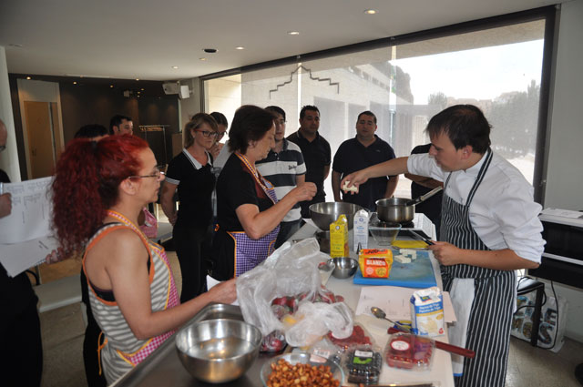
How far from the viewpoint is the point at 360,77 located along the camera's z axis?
185 inches

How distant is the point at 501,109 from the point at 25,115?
31.7ft

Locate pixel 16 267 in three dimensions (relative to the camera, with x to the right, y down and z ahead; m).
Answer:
(-1.21, 0.33, 1.68)

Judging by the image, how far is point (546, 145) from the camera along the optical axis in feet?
10.6

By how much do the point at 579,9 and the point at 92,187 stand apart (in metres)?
3.62

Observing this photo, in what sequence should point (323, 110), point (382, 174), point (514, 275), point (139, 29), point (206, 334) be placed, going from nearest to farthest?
point (206, 334) < point (514, 275) < point (382, 174) < point (139, 29) < point (323, 110)

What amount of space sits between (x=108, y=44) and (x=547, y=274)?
5105 mm

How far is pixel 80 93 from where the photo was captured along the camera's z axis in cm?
991

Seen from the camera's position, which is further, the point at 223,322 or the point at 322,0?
the point at 322,0

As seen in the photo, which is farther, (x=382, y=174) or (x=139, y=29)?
(x=139, y=29)

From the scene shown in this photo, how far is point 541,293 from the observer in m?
2.75

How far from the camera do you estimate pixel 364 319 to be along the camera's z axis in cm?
127

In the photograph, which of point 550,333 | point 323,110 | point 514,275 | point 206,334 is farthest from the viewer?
point 323,110

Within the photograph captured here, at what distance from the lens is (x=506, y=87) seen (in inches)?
139

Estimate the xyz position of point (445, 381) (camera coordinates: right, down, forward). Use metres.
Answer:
(0.39, 0.47, 0.95)

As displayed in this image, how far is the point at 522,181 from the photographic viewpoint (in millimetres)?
1479

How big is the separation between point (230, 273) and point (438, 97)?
3.11 metres

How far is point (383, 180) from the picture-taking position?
3.71 m

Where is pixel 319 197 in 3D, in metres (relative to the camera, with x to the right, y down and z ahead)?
(0.27, 0.04, 3.75)

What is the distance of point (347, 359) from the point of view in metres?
1.01

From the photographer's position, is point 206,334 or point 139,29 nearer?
point 206,334

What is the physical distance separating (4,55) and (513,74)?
5926 millimetres

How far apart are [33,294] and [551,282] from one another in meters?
3.35
